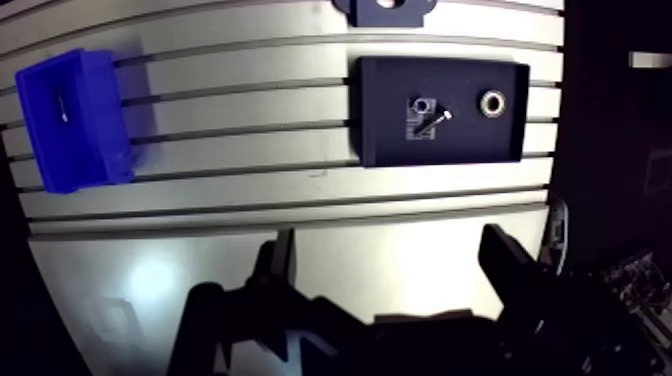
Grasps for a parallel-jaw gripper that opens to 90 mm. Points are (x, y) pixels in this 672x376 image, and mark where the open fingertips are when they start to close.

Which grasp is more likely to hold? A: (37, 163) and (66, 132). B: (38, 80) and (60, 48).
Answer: A

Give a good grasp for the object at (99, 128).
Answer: [[83, 100], [119, 85]]

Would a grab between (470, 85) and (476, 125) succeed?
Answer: No

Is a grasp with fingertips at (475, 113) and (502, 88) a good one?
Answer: Yes

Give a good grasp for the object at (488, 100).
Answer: [[487, 81], [493, 121]]

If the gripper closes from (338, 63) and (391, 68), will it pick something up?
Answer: No

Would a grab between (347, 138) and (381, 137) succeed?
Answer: Yes

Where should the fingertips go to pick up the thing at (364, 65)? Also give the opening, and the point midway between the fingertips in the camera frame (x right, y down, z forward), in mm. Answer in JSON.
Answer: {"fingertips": [[347, 110], [379, 110]], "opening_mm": 36, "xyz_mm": [48, -93, 431]}

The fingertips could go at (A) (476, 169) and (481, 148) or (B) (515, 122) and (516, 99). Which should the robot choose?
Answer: A

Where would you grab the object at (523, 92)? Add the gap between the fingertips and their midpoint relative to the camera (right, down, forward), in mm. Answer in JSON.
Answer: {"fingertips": [[498, 99], [532, 109]], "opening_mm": 56, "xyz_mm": [248, -111, 435]}

